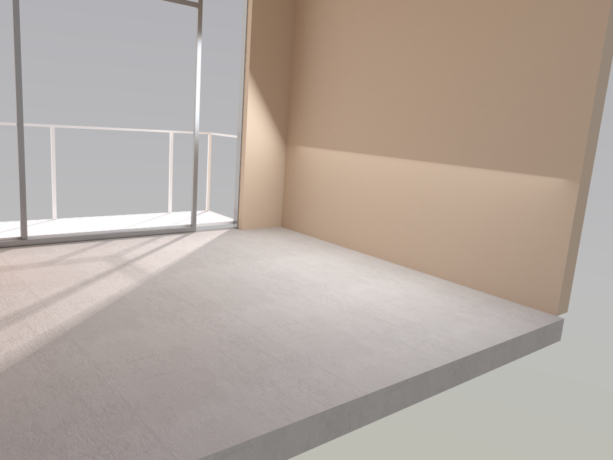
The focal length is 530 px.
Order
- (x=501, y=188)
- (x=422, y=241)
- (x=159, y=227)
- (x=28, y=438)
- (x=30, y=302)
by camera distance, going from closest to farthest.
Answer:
1. (x=28, y=438)
2. (x=30, y=302)
3. (x=501, y=188)
4. (x=422, y=241)
5. (x=159, y=227)

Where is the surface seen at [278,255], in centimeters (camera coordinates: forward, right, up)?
(521, -27, -25)

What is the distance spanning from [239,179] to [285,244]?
1067 mm

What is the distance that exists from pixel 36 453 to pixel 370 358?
1.73 metres

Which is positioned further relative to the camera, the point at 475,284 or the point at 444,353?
the point at 475,284

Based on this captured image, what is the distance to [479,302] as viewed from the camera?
4195mm

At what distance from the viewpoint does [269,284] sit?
4283 mm

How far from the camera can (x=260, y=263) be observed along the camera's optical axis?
192 inches

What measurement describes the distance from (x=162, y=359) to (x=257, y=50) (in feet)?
13.4

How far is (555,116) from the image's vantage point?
3.91m

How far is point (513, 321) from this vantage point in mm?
3818

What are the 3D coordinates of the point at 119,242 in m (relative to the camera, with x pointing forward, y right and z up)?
(5.26, -1.85, -0.13)

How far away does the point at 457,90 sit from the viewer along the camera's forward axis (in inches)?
178

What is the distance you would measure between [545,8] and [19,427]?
4.19 m

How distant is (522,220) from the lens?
416 cm

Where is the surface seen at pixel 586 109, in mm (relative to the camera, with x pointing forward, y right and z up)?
(3733, 1972, 844)

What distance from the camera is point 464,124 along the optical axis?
14.8ft

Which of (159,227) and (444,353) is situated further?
(159,227)

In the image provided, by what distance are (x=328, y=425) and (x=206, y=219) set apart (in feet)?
13.8

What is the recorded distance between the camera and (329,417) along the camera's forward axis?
2.49 m

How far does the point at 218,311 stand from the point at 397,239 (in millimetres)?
2211

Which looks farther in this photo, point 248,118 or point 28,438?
point 248,118

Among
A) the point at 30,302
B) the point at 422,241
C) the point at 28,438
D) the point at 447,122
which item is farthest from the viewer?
the point at 422,241
